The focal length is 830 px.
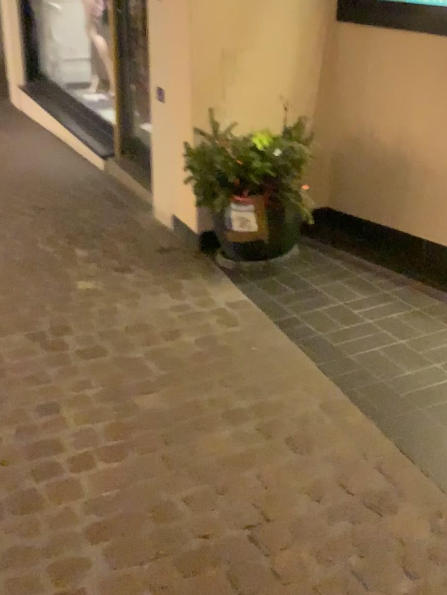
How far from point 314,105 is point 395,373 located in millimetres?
1673

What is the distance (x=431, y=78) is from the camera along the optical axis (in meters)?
3.28

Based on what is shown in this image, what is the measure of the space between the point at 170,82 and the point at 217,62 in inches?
9.0

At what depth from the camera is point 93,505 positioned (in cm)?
215

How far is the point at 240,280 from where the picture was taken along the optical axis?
3.56m

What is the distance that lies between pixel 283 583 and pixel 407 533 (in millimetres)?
337

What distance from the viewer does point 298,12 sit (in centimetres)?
369

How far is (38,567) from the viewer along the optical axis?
1936 mm

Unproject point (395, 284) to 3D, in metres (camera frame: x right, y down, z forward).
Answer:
(0.69, -0.06, 3.38)

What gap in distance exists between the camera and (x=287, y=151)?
3.44 meters

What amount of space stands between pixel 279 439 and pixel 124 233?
2.10 m

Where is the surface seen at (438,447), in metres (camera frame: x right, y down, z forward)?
(0.58, 0.40, 2.32)

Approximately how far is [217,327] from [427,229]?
1.04 metres

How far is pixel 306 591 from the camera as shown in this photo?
1835 millimetres

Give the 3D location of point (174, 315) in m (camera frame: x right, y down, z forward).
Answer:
(-0.19, 0.07, 3.24)

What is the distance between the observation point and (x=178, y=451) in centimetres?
237

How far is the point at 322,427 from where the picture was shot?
8.03ft
